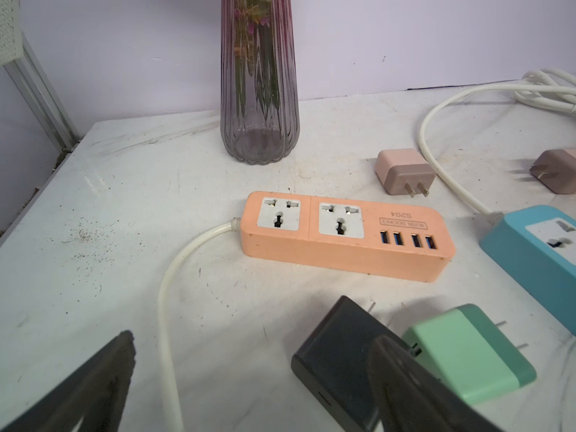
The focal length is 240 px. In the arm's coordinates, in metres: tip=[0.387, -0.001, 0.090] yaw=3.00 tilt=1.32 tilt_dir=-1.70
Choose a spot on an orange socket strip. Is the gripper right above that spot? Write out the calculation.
Orange socket strip: at (393, 240)
Spot straight below the gripper: (264, 404)
Offset right in the picture ≈ 0.101 m
Offset up in the picture ≈ 0.084 m
Picture right, in the arm's axes = (cos(yaw), sin(yaw)) = (cos(3.00), sin(3.00)) = (-0.990, 0.141)
Picture up, in the arm's axes = (-sin(yaw), cos(yaw)) = (-0.141, -0.990)
Move = offset right × picture right + offset up × picture up = 0.101 × (-0.990, 0.141) + 0.084 × (-0.141, -0.990) = (-0.112, -0.069) m
Goal = tip + move = (0.387, -0.001) + (-0.112, -0.069) = (0.275, -0.070) m
Distance to move = √((-0.112)² + (-0.069)²) = 0.132 m
Lined up (within 0.02 m)? 0.132 ≥ 0.02, so no
